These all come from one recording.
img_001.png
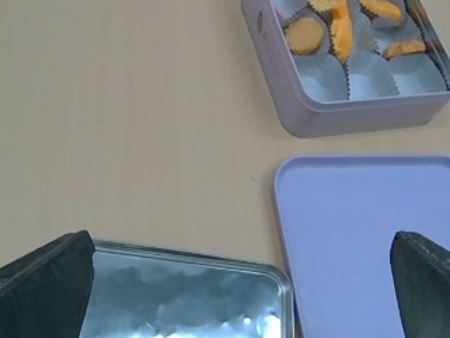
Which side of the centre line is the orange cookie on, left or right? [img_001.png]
right

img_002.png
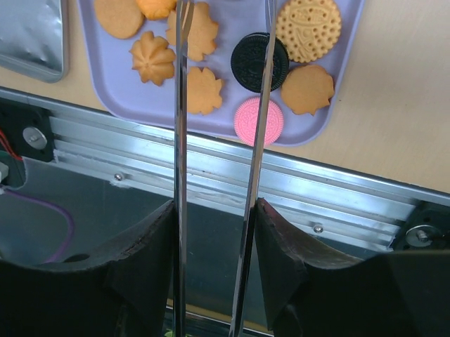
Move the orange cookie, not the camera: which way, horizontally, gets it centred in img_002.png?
right

